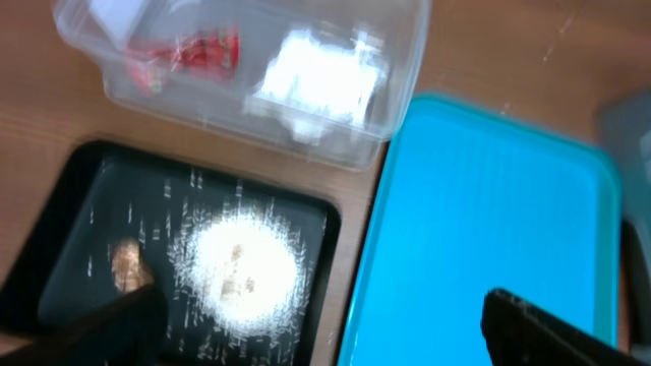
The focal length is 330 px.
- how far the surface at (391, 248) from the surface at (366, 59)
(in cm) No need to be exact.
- I get 24 cm.
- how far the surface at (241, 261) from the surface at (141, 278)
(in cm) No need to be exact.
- I get 9 cm.
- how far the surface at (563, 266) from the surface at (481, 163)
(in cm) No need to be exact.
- I get 16 cm.
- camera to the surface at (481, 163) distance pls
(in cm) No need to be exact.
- 42 cm or so.
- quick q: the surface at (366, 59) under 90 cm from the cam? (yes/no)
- yes
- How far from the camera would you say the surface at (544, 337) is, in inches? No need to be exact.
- The depth is 3 in.
